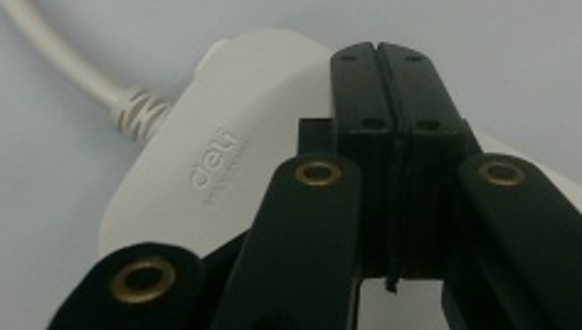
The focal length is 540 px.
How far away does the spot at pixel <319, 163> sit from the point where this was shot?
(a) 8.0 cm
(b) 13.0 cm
(a)
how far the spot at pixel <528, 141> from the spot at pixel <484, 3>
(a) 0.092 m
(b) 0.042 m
(b)
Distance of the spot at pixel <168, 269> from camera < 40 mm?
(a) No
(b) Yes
(a)
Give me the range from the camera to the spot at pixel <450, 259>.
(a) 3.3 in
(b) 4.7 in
(a)
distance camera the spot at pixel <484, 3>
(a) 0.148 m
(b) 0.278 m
(a)
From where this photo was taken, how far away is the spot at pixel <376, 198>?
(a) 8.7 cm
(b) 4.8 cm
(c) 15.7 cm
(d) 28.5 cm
(a)
